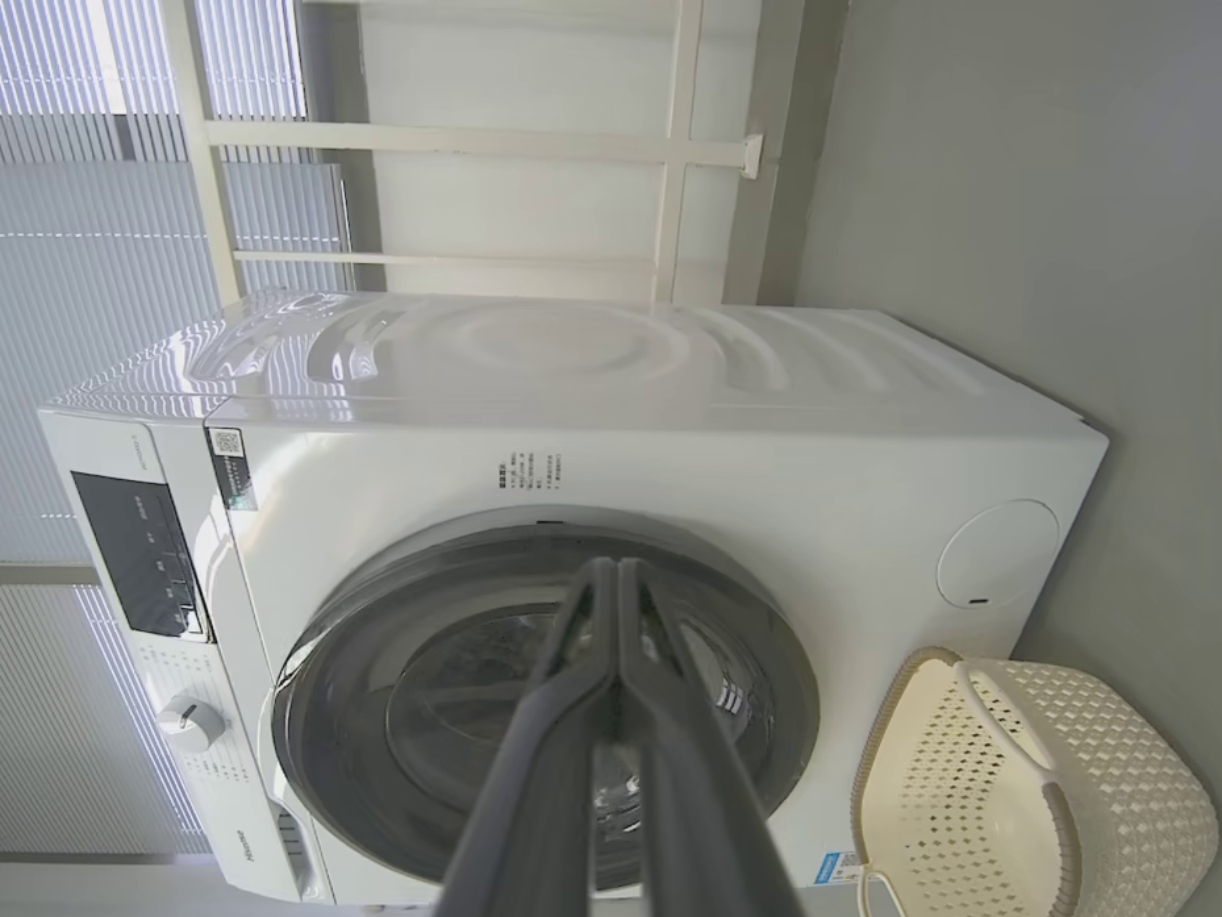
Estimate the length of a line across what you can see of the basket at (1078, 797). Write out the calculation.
True size ~ 29.7 cm
Edge pixels: (851, 797), (1209, 797)
Size in pixels = 1209 - 851 = 358 px
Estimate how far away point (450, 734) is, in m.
0.619
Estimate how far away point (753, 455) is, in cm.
46.5
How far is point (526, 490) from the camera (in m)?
0.469
